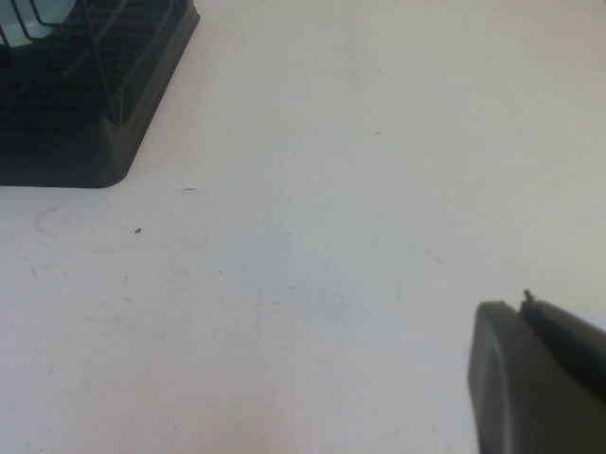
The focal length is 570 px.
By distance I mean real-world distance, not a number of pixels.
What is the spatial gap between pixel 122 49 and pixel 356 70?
7.52 inches

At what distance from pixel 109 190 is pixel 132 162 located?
3.1 cm

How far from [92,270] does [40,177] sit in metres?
0.093

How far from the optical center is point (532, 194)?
359 millimetres

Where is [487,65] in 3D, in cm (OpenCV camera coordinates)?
(16.5, -14.5, 49.6)

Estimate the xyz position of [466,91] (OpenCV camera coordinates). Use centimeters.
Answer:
(13.7, -11.4, 46.2)

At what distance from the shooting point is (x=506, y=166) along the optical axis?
38.2cm

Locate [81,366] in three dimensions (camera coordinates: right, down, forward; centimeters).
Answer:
(-9.8, 6.1, 26.5)

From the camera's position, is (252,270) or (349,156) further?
(349,156)

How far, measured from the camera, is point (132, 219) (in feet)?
1.128

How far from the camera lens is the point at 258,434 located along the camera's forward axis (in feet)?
0.783

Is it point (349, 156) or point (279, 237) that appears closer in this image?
point (279, 237)

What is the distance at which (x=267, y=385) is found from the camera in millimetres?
256

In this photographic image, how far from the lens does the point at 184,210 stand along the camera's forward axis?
1.150ft

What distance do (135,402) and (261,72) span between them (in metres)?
0.322

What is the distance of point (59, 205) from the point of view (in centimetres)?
35.5

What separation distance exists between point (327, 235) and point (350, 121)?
0.431 feet

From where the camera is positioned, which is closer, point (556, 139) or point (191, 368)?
point (191, 368)

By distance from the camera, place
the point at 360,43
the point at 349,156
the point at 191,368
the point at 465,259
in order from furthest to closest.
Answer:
the point at 360,43 > the point at 349,156 > the point at 465,259 > the point at 191,368

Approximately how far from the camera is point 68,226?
340 mm

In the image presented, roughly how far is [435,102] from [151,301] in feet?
0.904

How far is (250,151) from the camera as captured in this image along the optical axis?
0.398 meters

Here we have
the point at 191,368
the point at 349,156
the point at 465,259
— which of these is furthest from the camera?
the point at 349,156
